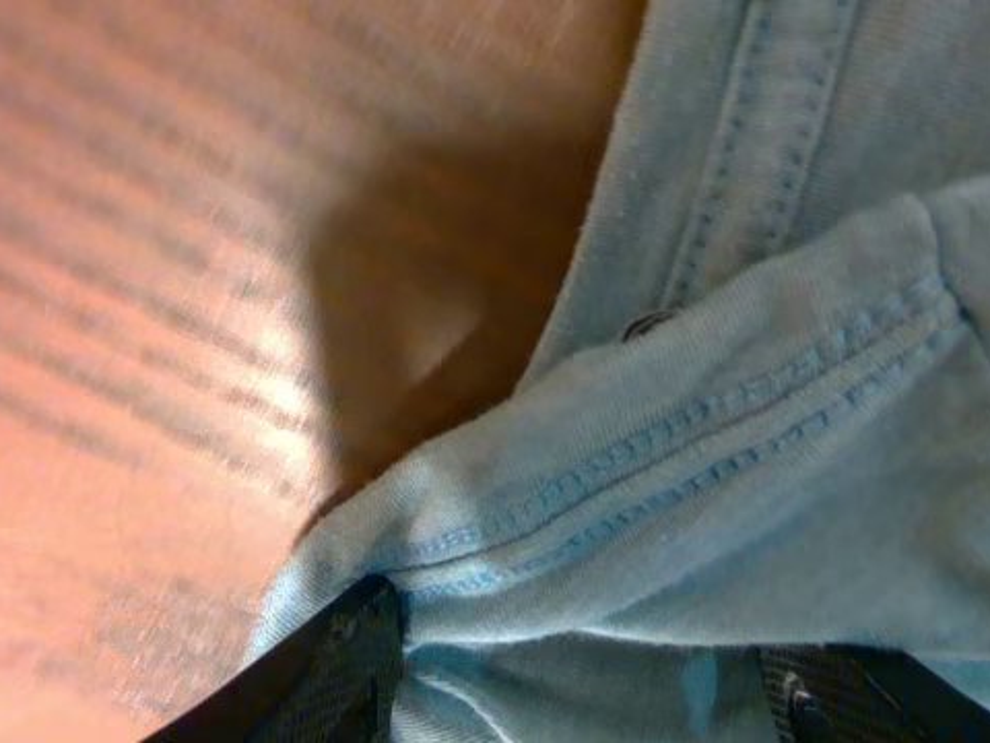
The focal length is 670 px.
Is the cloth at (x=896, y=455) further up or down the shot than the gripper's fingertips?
up

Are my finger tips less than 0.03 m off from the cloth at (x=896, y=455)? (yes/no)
no

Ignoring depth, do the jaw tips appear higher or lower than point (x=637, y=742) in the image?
higher

